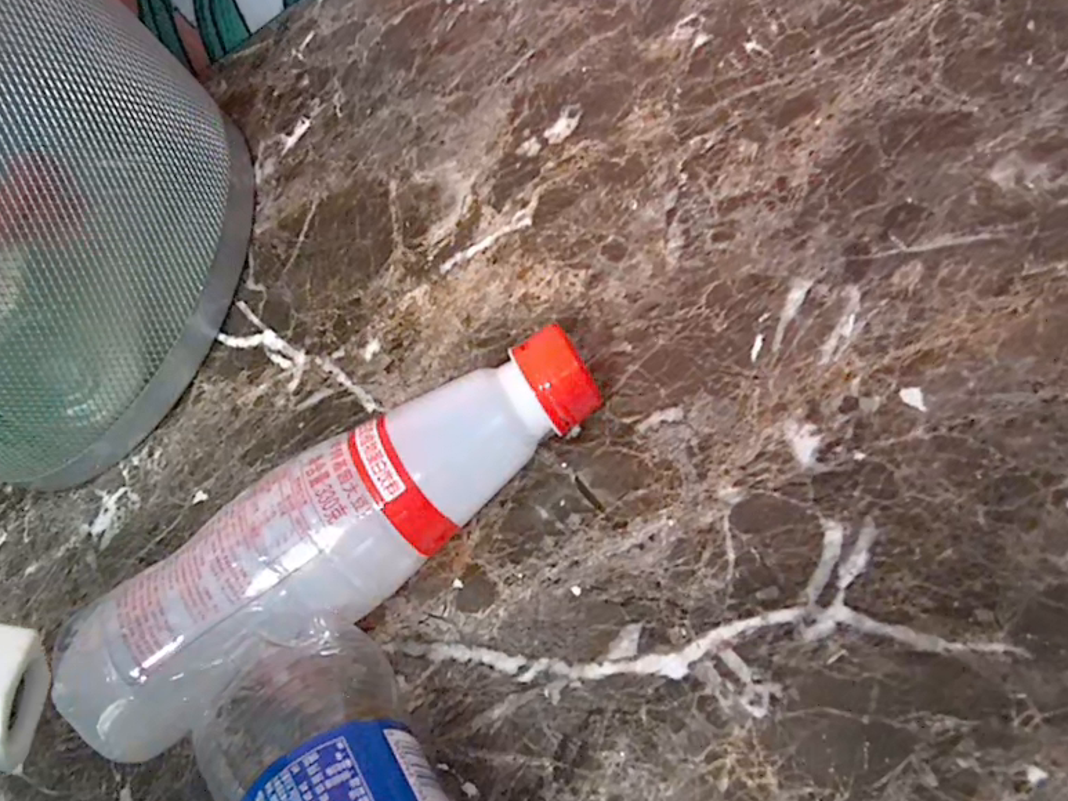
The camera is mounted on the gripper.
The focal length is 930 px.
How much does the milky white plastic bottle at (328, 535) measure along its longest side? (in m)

0.200

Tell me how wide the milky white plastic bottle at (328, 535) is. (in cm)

5.2

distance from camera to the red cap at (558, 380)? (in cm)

28.7

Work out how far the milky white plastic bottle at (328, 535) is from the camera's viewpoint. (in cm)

29.0

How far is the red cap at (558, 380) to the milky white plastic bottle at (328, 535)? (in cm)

8.5

